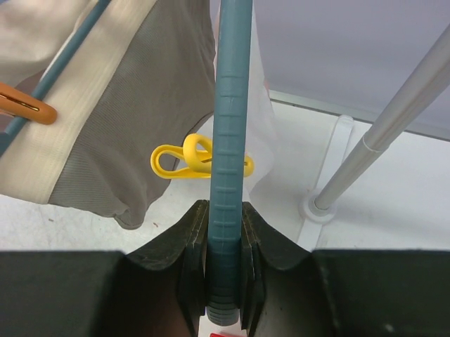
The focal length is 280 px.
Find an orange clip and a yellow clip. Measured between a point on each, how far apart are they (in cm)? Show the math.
Orange clip: at (16, 103), depth ≈ 16.2 cm
Yellow clip: at (193, 158), depth ≈ 13.7 cm
Offset in the image plane ≈ 11.3 cm
Depth offset = 16.2 − 13.7 = 2.5 cm
Total distance = √(offset in the image plane² + depth offset²) = √(11.3² + 2.5²) = 11.6 cm
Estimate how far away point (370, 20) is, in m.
0.38
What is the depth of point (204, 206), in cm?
12.8
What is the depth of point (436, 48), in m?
0.15
